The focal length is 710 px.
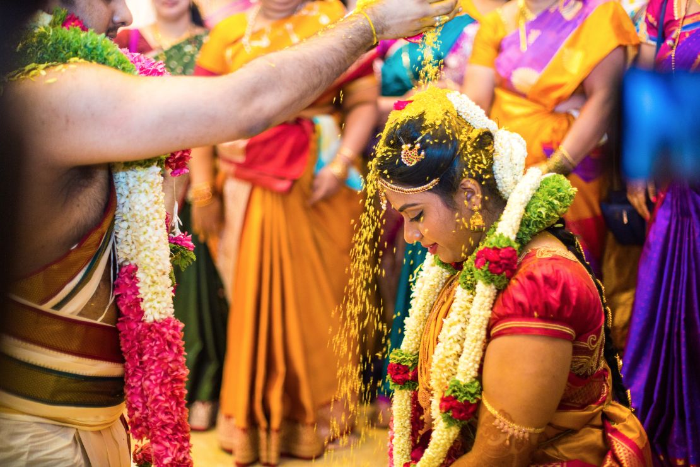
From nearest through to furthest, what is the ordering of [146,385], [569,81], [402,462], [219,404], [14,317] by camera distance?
[14,317] → [146,385] → [402,462] → [569,81] → [219,404]

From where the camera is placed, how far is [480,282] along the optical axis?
2.06m

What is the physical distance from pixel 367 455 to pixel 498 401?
2.21 m

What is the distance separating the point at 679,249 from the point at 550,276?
6.27ft

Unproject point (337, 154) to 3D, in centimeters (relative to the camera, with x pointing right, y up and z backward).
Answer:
(-7, 45, -404)

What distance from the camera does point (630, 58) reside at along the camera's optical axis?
12.1ft

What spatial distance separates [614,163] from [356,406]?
2025 millimetres

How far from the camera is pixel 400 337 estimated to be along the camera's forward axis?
4.10m

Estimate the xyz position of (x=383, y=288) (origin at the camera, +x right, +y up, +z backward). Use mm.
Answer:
(205, -337, -4379)

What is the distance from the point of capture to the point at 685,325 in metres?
3.46

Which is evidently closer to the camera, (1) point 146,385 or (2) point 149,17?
(1) point 146,385

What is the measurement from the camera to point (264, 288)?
4.02 m

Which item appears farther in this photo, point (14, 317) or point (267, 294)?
point (267, 294)

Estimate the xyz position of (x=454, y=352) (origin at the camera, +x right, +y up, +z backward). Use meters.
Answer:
(0.31, -0.35, -2.09)

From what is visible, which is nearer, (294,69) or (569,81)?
(294,69)

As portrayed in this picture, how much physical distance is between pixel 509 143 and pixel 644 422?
2013 millimetres

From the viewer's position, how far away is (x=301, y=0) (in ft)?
13.2

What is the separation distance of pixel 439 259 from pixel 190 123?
1.04 metres

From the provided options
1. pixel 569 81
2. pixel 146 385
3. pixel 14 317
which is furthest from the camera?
pixel 569 81

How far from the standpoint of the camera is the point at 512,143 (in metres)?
2.18

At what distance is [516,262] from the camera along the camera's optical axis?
2035 mm

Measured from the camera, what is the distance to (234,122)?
1725 millimetres

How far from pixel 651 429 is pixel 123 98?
3.00 meters
